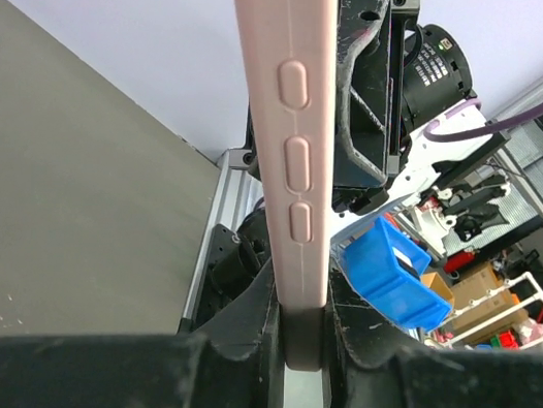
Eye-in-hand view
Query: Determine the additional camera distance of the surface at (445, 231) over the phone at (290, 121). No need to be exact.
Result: Close to 135 cm.
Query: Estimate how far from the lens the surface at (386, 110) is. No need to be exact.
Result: I'd say 17 cm.
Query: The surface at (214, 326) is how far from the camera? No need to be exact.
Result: It's 8 cm away.
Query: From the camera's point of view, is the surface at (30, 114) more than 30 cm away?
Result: yes
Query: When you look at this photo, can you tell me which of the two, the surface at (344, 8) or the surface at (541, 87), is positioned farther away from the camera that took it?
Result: The surface at (541, 87) lies farther out.
